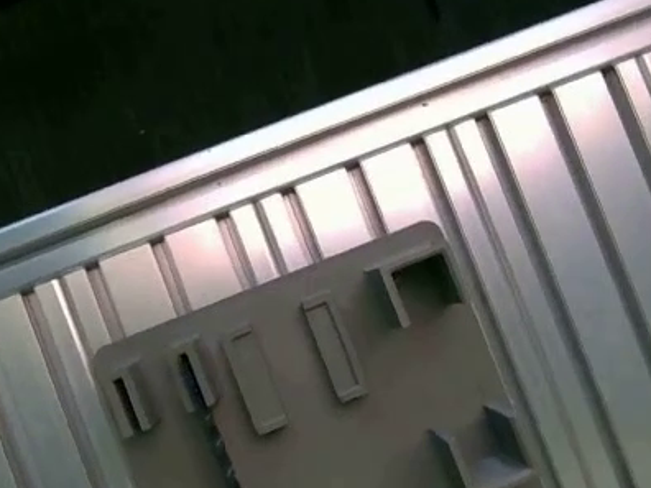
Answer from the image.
| range to the grey tray at <387, 406> (centimetres) | 36.0 |
| the surface at <528, 173> distance from lens (centimetres) | 38.6 |
| the surface at <147, 365> z distance from camera (centimetres) | 35.2 |
| depth of the surface at <308, 188> (centimetres) | 37.5 |
